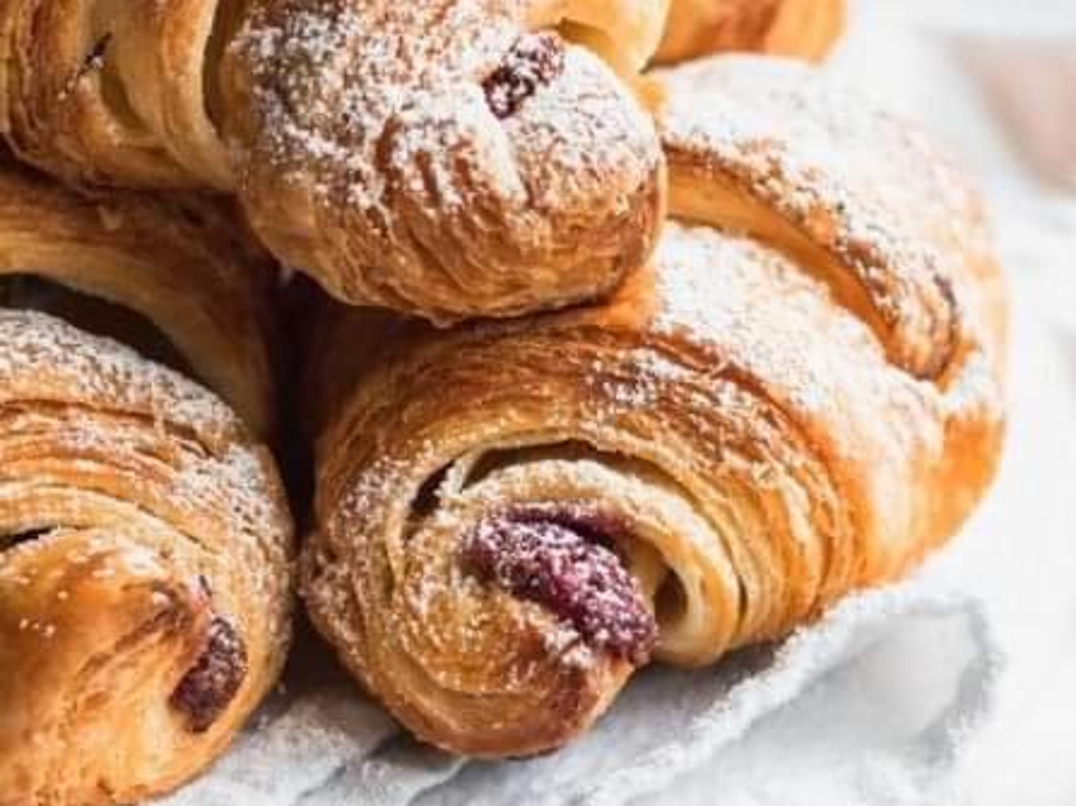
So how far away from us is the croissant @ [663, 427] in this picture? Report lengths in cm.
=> about 56.5 cm
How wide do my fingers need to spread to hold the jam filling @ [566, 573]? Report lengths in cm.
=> about 1.3 cm
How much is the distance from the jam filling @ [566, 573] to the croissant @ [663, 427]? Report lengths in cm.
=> about 2.2 cm
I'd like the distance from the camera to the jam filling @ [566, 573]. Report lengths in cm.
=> about 55.8 cm
